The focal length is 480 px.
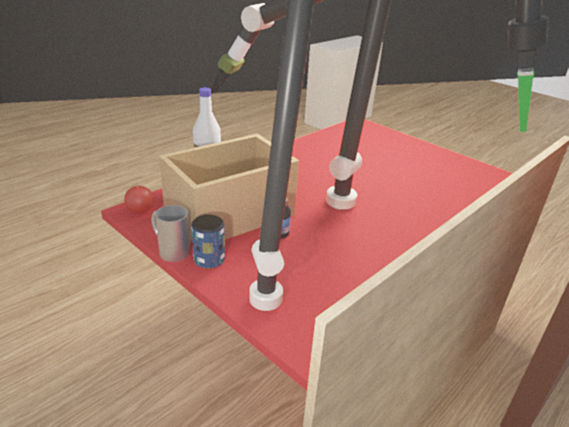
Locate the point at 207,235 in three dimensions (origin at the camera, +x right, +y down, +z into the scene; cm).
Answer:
(-17.1, 4.8, 106.6)

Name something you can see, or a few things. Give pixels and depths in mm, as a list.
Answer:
- can (208,241): 1075 mm
- mug (172,232): 1093 mm

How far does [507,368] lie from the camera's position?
5.810ft

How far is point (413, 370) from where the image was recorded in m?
1.27

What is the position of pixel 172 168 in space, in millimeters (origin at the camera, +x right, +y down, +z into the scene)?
(-274, -110, 1174)

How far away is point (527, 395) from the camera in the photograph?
144.6cm

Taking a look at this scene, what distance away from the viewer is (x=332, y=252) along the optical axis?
120.3cm

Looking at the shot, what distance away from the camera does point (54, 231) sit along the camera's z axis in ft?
7.71

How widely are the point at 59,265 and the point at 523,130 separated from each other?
193.8cm

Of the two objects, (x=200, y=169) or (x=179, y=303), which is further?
(x=179, y=303)

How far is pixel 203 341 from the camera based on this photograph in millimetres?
1808

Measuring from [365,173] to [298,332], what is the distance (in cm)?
75.9

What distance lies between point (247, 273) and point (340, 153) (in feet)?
1.43

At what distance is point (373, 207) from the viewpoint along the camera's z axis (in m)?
1.40

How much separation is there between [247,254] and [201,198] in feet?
0.59

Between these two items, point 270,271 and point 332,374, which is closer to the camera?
point 332,374

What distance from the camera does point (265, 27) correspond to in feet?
4.48

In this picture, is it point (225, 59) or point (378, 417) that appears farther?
point (225, 59)
